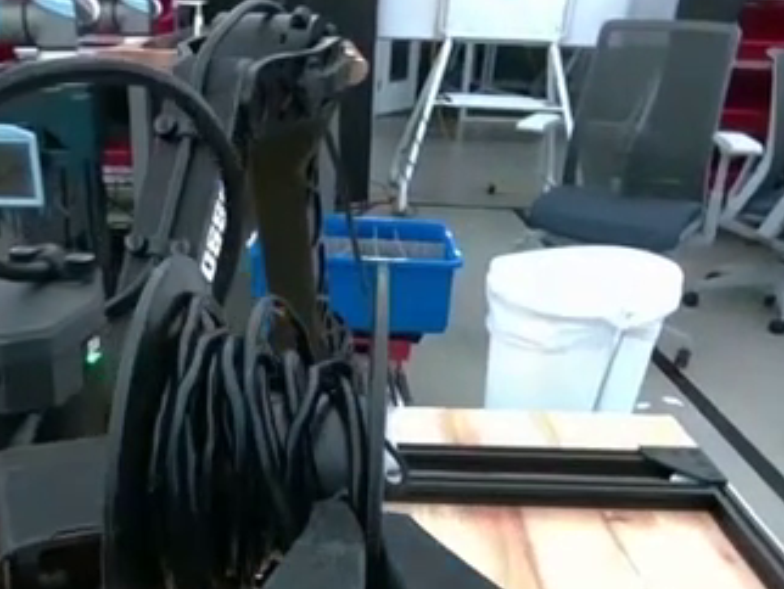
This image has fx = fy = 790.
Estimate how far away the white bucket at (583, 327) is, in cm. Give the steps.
True span ≈ 39.7 cm
Edge pixels: (488, 329), (661, 329)
Span in pixels = 661 - 488 = 173 px
Distance = focal length * true span / span in pixels = 790 * 39.7 / 173 = 181.3 cm
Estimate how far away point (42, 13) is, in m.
2.218
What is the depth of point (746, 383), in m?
2.680
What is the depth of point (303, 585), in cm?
7.9
